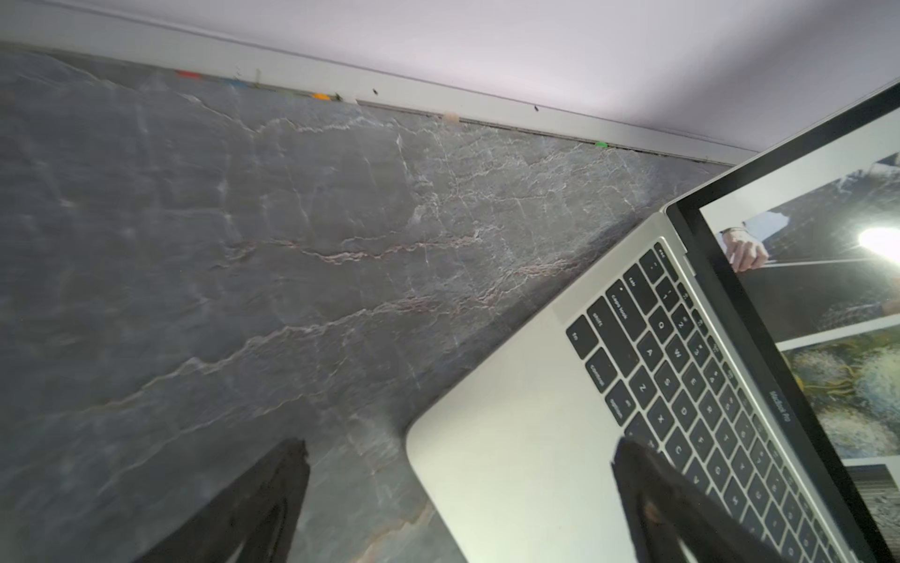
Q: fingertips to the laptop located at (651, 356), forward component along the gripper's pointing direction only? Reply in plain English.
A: The laptop located at (651, 356) lies ahead of the gripper tips, along the gripper axis, by 8.5 cm.
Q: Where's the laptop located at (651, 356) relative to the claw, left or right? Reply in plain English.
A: With the gripper as reference, the laptop located at (651, 356) sits to the right.
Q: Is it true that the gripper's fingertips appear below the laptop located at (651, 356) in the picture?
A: Yes.
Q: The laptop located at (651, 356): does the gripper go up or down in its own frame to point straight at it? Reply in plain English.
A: In the tool frame, the vertical direction toward the laptop located at (651, 356) is down.
